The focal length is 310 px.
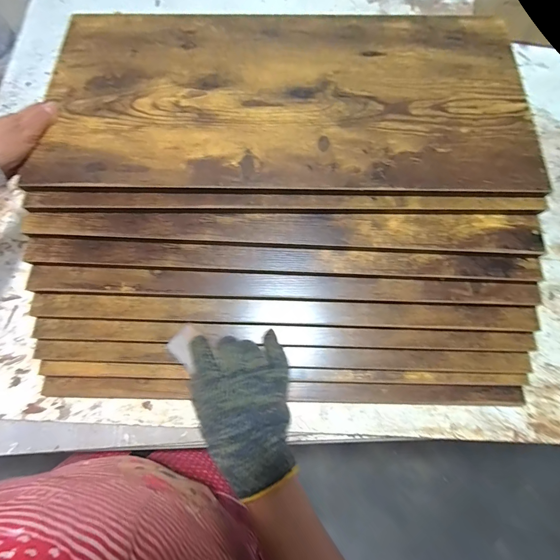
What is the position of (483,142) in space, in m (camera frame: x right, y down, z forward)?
(0.234, -0.158, 0.354)

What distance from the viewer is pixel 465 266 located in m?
0.351

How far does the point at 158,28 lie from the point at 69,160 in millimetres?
223

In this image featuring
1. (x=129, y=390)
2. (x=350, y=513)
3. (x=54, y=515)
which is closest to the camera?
(x=54, y=515)

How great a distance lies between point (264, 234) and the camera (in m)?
0.348

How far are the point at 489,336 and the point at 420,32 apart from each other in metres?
0.399

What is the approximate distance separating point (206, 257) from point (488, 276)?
1.038 feet

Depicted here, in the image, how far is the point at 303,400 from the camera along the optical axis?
0.379 m

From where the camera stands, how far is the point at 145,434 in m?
0.384

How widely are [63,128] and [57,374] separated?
11.70 inches

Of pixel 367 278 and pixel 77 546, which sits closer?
pixel 77 546

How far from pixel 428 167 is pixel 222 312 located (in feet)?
0.933

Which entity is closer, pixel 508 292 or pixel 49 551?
pixel 49 551

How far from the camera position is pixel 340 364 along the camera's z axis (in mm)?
371

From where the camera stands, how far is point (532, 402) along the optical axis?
0.385 meters

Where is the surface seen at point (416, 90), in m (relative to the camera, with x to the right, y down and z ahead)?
(0.167, -0.232, 0.377)

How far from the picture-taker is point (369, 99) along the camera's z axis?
0.373 metres

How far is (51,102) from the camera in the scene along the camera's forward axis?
14.60 inches

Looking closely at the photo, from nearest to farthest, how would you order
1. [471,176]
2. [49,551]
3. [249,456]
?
[49,551] → [249,456] → [471,176]

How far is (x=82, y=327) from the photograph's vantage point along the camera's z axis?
0.370 metres

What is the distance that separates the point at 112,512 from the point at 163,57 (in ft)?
1.568

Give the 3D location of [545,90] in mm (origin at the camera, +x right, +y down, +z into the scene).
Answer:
(465, -333, 539)

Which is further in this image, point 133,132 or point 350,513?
point 350,513
